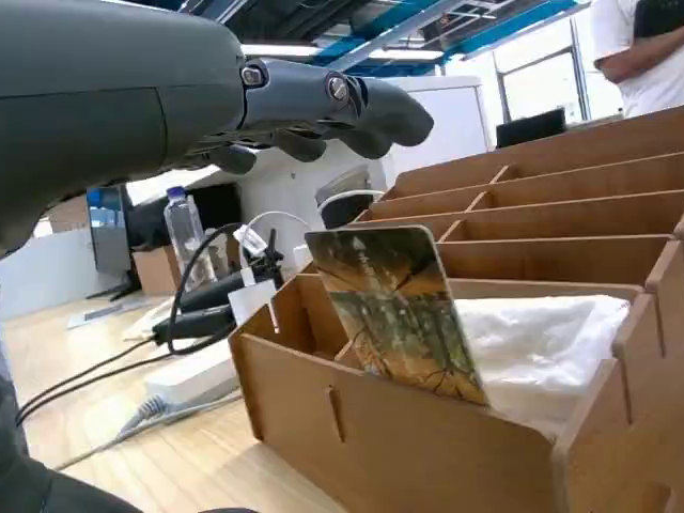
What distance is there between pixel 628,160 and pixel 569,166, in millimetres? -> 40
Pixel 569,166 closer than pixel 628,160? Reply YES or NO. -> NO
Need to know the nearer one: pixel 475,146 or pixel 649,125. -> pixel 649,125
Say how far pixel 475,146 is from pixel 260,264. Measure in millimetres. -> 312
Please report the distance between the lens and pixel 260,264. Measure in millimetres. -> 447
